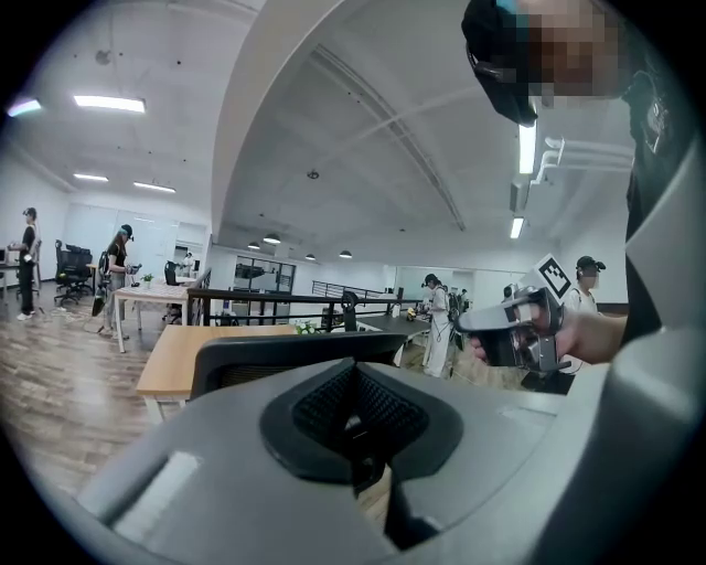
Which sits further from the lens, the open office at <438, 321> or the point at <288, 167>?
The point at <288, 167>.
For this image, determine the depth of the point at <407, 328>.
About 7.2 feet.
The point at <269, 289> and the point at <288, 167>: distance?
About 16.9 feet.
